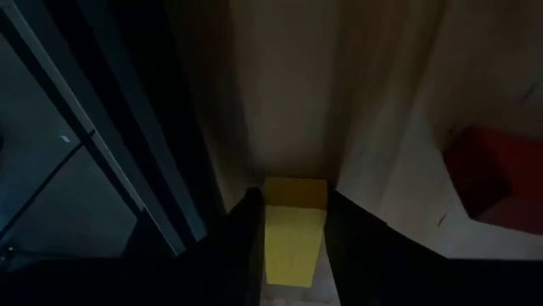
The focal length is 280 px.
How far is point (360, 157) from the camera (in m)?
0.096
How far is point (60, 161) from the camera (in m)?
1.521
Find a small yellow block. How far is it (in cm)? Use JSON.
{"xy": [294, 229], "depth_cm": 10.5}
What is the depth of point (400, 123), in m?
0.084
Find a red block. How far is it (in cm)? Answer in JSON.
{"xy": [496, 182], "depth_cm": 6.9}
